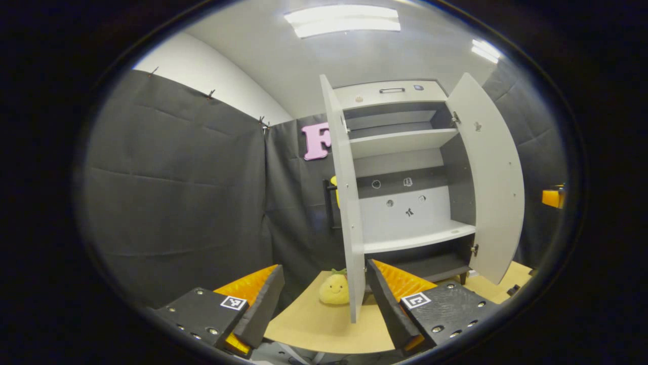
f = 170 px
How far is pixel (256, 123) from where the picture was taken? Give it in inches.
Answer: 54.9 inches
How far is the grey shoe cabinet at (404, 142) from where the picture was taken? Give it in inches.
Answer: 24.4 inches
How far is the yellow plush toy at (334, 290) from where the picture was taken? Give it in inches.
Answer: 20.9 inches
